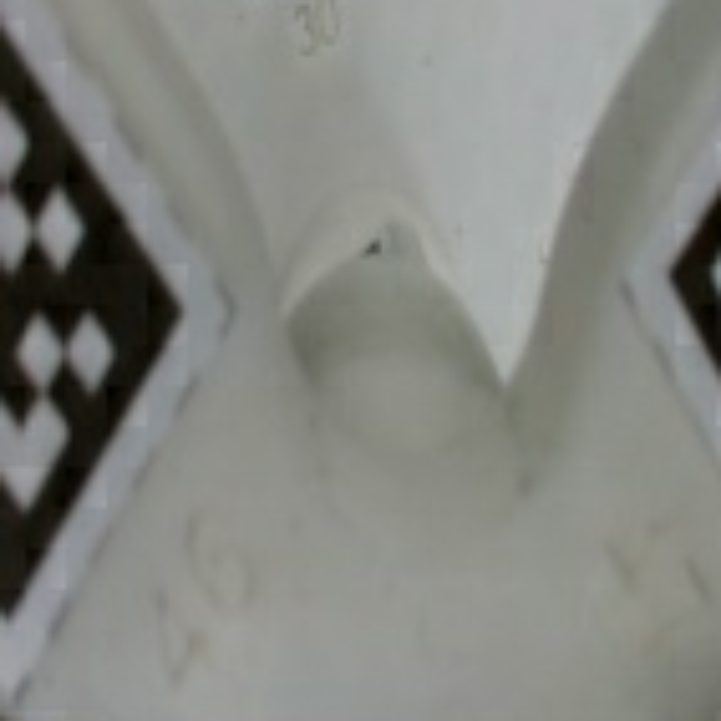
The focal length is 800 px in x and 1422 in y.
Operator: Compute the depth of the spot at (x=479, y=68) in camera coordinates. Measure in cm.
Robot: about 17.3 centimeters
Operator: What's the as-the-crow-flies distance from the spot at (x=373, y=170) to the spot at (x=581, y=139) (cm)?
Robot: about 4.6 centimeters
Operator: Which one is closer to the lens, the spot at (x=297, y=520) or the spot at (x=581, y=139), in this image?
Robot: the spot at (x=297, y=520)
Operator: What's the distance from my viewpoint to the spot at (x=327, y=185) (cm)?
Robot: about 17.5 centimeters
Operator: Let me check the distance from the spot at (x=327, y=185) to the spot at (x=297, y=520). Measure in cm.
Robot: about 12.1 centimeters
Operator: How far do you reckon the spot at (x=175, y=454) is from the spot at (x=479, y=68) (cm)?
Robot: about 13.0 centimeters
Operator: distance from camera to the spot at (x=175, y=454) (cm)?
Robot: about 5.5 centimeters
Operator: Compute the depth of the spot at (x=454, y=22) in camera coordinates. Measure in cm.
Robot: about 17.2 centimeters
